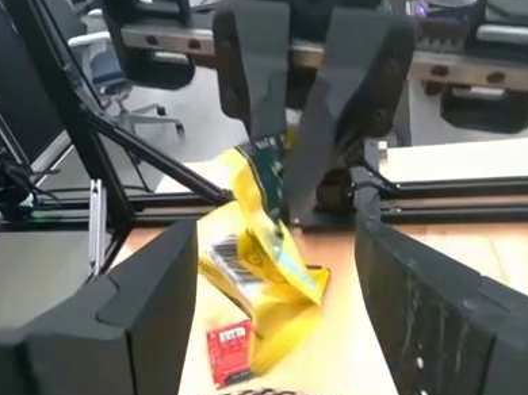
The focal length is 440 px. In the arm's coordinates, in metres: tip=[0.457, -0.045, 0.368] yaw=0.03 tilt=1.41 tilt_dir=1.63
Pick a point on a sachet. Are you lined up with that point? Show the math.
Sachet: at (263, 246)
Where the gripper would land, going straight down: (279, 296)
Gap right in the image ≈ -0.002 m
Gap up in the image ≈ 0.005 m
Image right, in the arm's axes = (cos(yaw), sin(yaw)) = (cos(0.03), sin(0.03)) = (1.000, 0.030)
Image up, in the arm's axes = (-sin(yaw), cos(yaw)) = (-0.030, 1.000)
Move = gap right · image right + gap up · image up = -0.002 · (1.000, 0.030) + 0.005 · (-0.030, 1.000) = (-0.002, 0.005) m
Target = tip + move = (0.457, -0.045) + (-0.002, 0.005) = (0.455, -0.040) m
Length of the move = √((-0.002)² + 0.005²) = 0.005 m
Lined up (within 0.02 m)? 0.005 < 0.02, so yes
